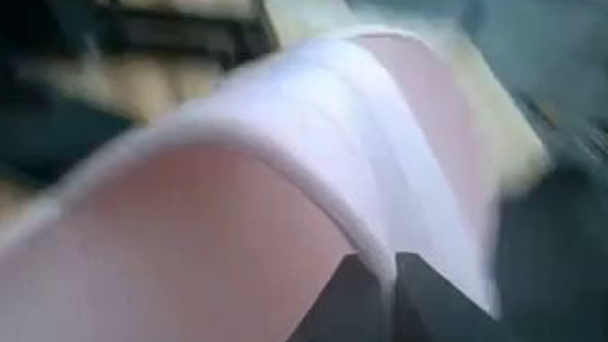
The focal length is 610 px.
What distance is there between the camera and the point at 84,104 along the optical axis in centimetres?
49.5

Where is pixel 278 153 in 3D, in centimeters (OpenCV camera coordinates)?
(-0.4, -0.3, 10.8)

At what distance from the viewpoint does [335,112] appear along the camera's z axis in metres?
0.13

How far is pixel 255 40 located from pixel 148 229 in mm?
548

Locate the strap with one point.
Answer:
[291, 186]

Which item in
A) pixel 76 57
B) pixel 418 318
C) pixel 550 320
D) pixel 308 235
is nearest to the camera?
pixel 418 318

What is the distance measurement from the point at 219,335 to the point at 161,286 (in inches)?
0.64

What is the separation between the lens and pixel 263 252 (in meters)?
0.12

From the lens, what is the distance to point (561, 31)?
3.29 metres

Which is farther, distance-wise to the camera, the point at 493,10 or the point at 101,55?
the point at 493,10

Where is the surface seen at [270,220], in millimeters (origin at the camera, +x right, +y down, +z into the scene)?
(-7, 10, 124)

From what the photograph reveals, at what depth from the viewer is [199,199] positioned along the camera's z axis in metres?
0.13

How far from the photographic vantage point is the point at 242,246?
0.13 meters

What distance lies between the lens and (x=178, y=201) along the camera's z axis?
0.416 feet

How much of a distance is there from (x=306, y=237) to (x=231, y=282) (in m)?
0.02

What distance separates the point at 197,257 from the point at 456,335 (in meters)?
0.07

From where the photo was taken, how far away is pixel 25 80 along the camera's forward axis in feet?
1.62

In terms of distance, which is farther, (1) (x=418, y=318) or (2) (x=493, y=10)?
(2) (x=493, y=10)
